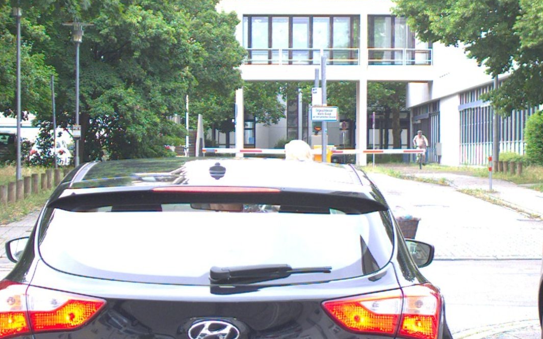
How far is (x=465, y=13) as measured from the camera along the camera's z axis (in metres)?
49.5

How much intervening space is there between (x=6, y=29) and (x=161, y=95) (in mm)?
11576

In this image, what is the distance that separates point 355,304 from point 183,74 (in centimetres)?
5437

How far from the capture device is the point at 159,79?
195 feet

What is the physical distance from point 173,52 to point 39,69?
10907mm

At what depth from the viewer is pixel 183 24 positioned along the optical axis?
2327 inches

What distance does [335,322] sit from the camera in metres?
5.73

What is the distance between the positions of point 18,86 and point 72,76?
451 centimetres

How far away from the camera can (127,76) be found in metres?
58.1

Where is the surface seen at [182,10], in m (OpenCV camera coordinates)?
(-3.09, -5.47, 60.43)

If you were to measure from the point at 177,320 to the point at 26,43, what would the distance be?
1838 inches

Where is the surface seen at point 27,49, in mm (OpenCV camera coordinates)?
(-7286, -3567, 52063)

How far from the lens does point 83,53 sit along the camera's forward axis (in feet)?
190

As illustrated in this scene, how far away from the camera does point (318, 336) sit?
5.67 metres

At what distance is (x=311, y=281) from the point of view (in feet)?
20.7

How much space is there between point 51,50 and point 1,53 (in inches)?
365

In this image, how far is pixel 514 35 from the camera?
51.3 metres

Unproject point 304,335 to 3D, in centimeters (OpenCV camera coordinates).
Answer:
(11, 54, 566)
